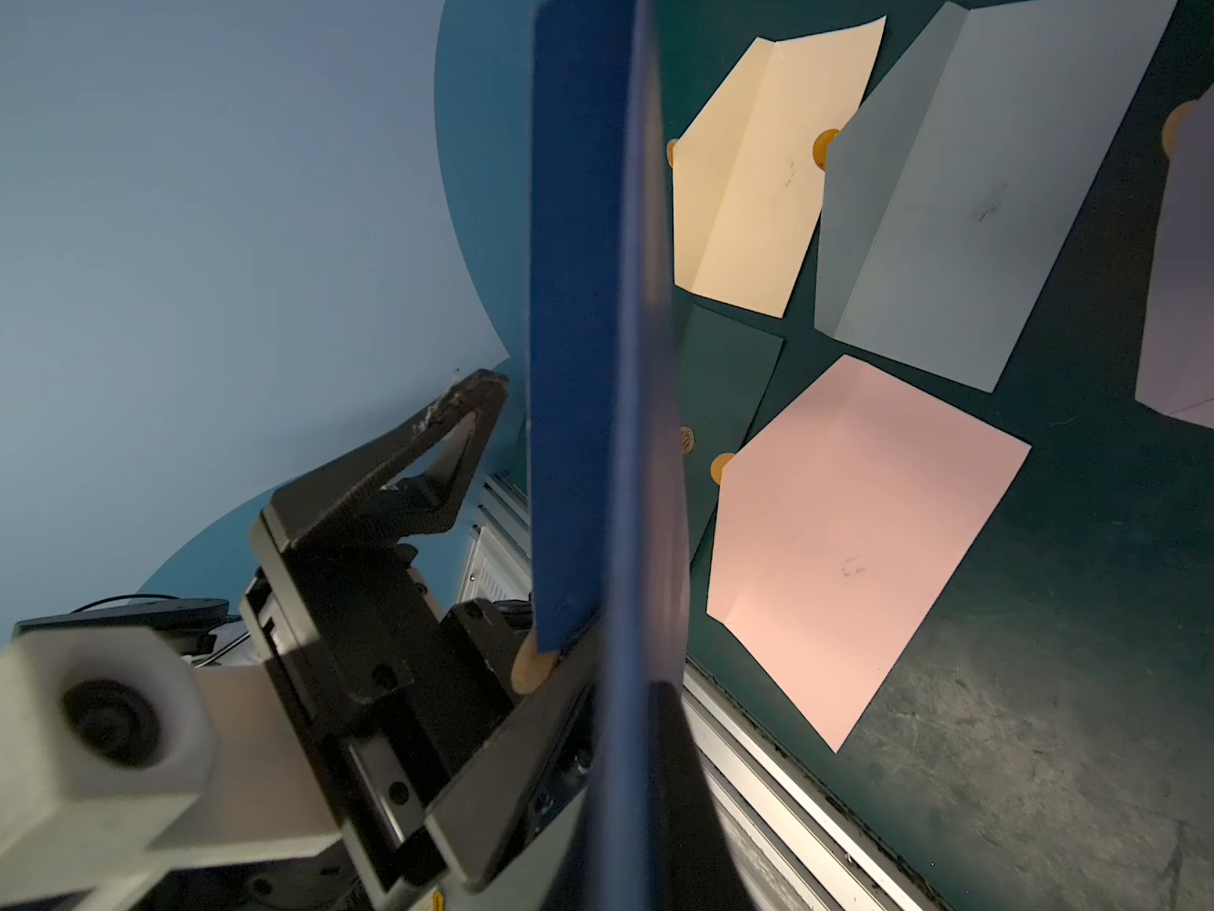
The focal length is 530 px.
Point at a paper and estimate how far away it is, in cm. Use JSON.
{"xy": [865, 489], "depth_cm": 36.4}
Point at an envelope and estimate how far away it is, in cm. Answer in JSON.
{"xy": [750, 178], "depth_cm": 47.7}
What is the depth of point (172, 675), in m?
0.099
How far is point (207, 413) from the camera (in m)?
0.564
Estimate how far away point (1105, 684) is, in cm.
26.3
